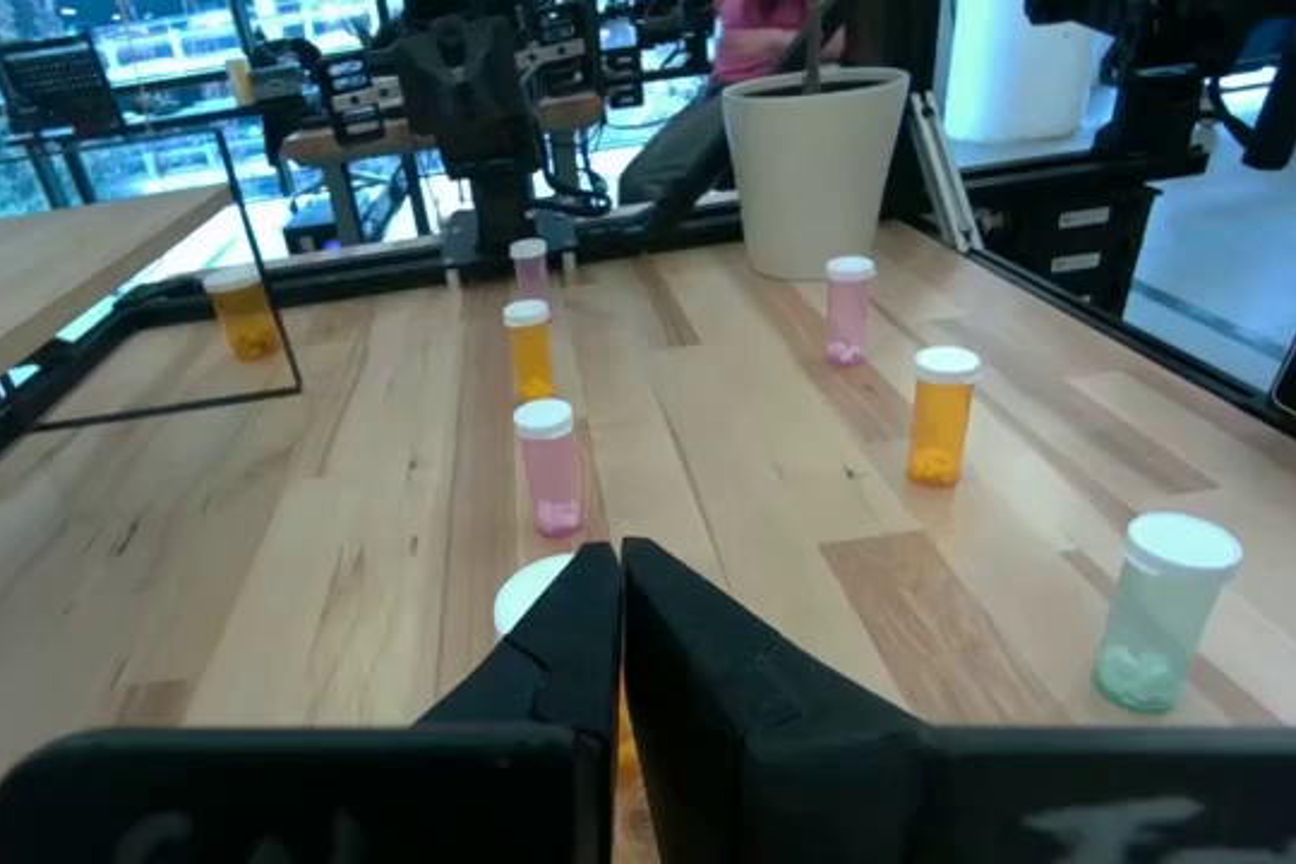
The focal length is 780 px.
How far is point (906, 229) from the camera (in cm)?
69.1
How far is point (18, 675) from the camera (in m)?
0.33
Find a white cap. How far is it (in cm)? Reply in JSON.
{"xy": [1182, 543], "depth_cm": 22.3}
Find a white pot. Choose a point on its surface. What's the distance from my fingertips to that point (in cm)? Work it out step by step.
Where the fingertips would meet: pixel (612, 575), depth ~ 11.0 cm
White pot: pixel (812, 142), depth ~ 55.9 cm
Ahead = object depth - fingertip depth = 55.9 - 11.0 = 44.9 cm
Right of the fingertips ~ 18.6 cm
Down from the fingertips ~ -23.3 cm
Straight-line distance = sqrt(ahead**2 + right**2 + down**2) = sqrt(44.9**2 + 18.6**2 + (-23.3)**2) = 53.9 cm
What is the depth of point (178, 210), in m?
0.42
